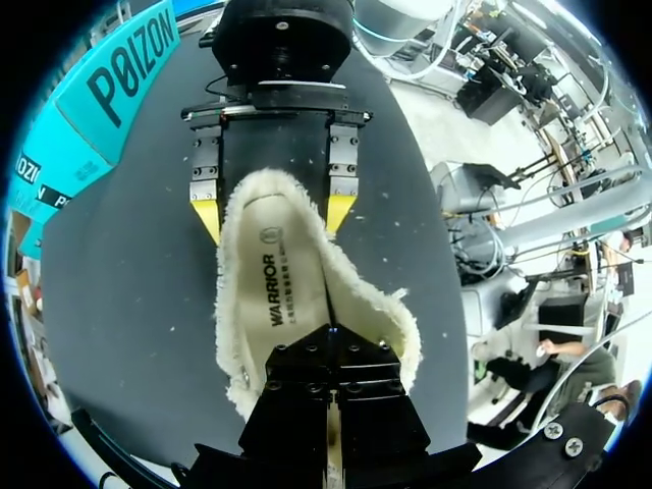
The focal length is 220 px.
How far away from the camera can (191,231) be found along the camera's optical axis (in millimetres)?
161

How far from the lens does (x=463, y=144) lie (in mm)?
1393

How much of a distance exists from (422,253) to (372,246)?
0.188 feet

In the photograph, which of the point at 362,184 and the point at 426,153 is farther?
the point at 426,153

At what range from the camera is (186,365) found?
138 millimetres

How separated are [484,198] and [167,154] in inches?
44.76

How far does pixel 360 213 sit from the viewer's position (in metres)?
0.200

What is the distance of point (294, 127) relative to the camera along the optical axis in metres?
0.203

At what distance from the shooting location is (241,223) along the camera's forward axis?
14.6 centimetres

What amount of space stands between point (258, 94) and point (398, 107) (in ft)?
0.756

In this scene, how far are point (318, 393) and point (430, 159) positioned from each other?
58.48 inches

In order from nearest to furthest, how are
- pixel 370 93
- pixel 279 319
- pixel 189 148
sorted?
pixel 279 319 → pixel 189 148 → pixel 370 93

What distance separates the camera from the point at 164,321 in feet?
0.462

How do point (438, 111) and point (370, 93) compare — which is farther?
point (438, 111)

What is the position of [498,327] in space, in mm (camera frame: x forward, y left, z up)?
(735, -773, -357)

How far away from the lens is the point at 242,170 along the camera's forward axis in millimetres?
182

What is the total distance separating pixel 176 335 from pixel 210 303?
49mm

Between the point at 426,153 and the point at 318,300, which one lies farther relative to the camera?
the point at 426,153

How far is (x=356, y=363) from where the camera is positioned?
7.5 centimetres

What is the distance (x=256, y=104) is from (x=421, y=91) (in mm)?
2057

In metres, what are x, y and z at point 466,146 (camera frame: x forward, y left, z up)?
(1.399, -1.121, 0.880)

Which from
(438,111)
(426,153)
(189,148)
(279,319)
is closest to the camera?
(279,319)

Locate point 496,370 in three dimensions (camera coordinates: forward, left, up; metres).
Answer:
(0.912, -1.046, -0.763)
